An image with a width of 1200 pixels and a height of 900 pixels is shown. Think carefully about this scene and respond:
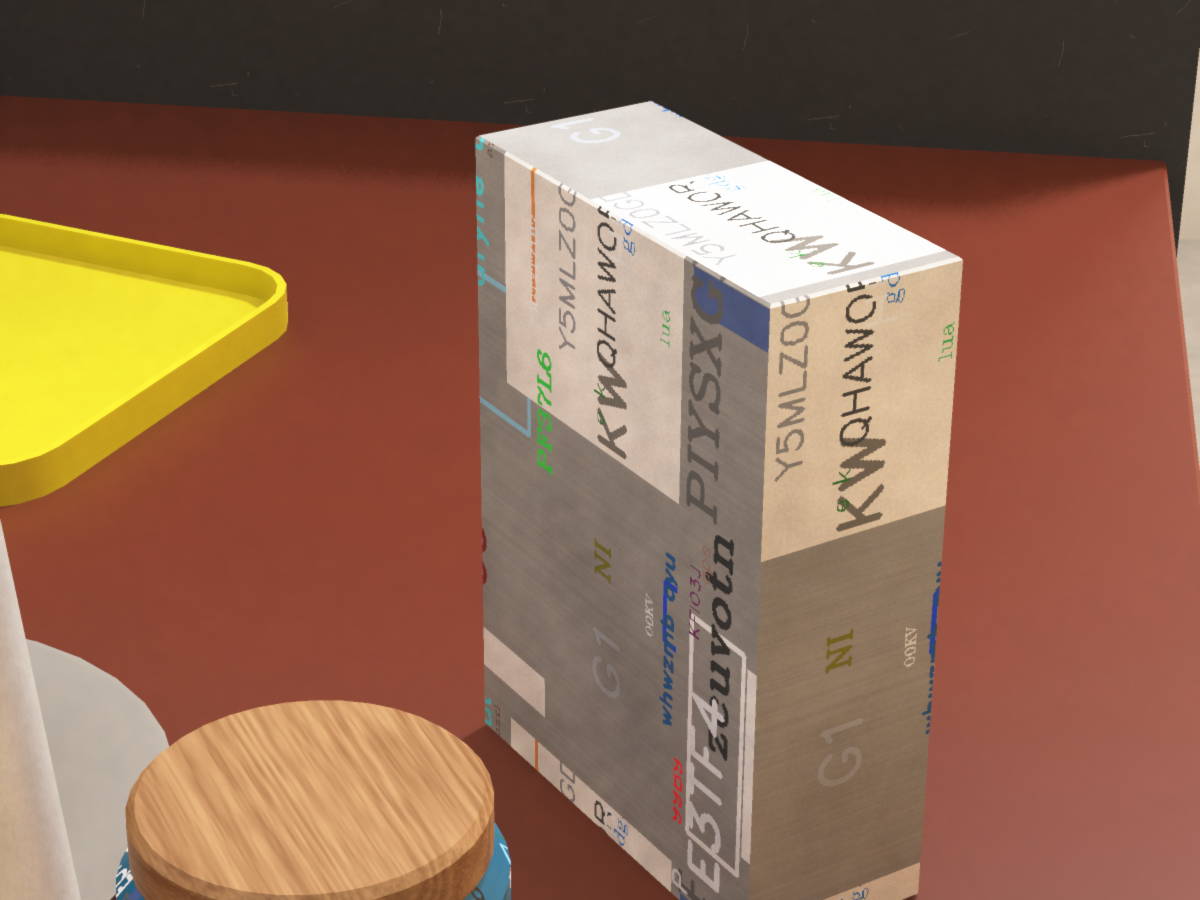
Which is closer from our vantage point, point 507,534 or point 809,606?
point 809,606

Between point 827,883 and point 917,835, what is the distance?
3.2 cm

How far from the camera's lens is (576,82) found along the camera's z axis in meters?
1.343

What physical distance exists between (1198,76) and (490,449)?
9.815ft

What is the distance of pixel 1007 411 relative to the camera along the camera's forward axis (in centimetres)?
105.2

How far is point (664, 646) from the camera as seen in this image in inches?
28.67

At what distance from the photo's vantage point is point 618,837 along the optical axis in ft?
2.556

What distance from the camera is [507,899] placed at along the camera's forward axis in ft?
1.864

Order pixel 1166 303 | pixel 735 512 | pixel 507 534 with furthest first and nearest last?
pixel 1166 303
pixel 507 534
pixel 735 512

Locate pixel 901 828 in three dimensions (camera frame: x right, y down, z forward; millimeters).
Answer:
(85, 107, 744)

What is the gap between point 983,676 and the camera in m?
0.869

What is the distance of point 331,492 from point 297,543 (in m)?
0.041

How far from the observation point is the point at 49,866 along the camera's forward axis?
35.1 centimetres

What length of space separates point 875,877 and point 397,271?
50.6 cm

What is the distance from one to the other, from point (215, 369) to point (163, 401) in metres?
0.037

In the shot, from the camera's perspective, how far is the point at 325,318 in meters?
1.132

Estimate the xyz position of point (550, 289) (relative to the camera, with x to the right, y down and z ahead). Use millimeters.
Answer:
(-14, -45, 736)

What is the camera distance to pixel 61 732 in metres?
0.812

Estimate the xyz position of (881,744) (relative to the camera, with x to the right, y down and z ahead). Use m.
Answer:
(0.077, 0.081, 0.726)

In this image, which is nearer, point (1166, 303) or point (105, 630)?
point (105, 630)

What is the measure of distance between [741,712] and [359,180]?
635 mm

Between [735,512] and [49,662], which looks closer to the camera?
[735,512]

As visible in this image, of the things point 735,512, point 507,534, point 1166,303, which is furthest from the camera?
point 1166,303
